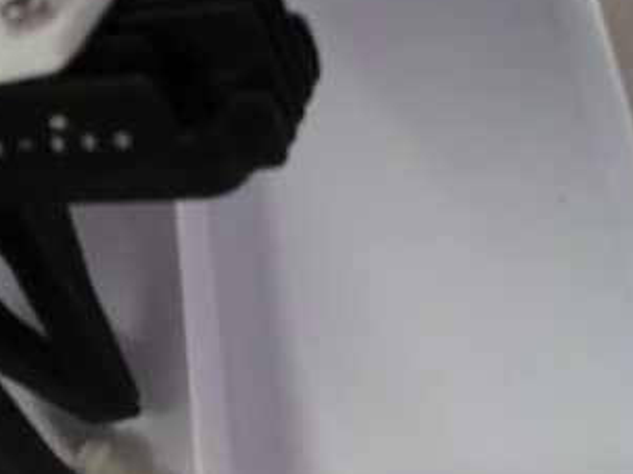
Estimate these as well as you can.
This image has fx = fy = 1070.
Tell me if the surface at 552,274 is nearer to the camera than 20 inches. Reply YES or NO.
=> YES.
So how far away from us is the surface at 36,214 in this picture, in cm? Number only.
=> 21.4
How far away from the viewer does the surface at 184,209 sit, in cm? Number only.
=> 27.1
